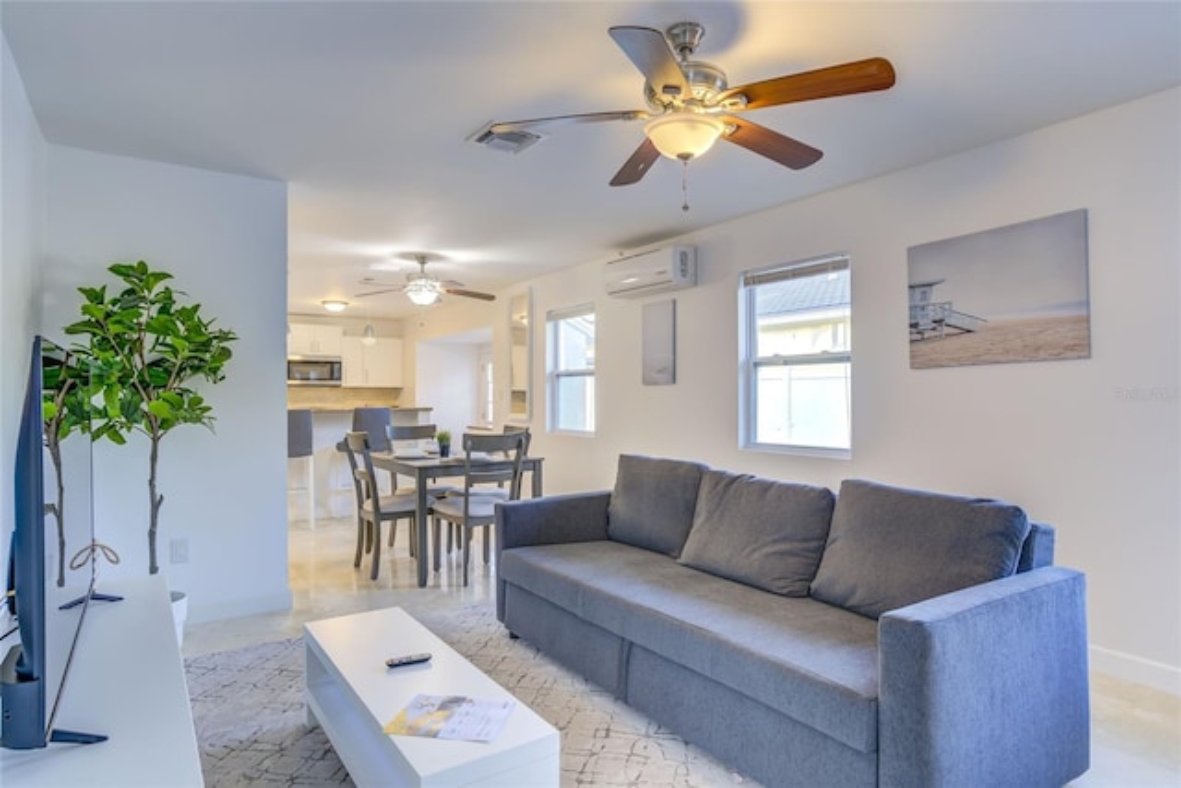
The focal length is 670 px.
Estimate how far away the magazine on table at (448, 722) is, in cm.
163.5
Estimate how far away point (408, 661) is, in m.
1.97
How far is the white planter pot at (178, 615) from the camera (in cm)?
302.2
